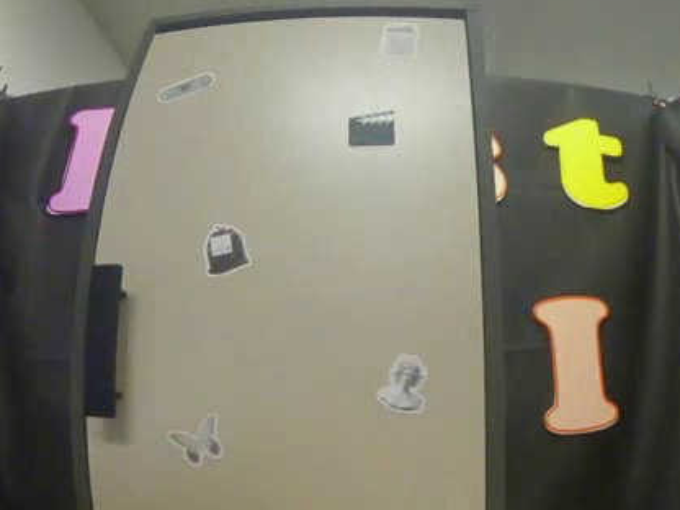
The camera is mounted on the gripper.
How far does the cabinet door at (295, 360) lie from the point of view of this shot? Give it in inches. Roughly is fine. It's about 16 inches away.
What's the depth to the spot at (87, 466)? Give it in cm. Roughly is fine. About 39 centimetres.
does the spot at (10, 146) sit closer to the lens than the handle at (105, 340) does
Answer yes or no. No
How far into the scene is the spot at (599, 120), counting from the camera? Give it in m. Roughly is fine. Depth: 1.22 metres.
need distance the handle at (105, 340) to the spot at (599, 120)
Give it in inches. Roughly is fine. About 51 inches, straight-line.
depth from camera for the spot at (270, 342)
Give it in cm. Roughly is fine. Around 41 centimetres.
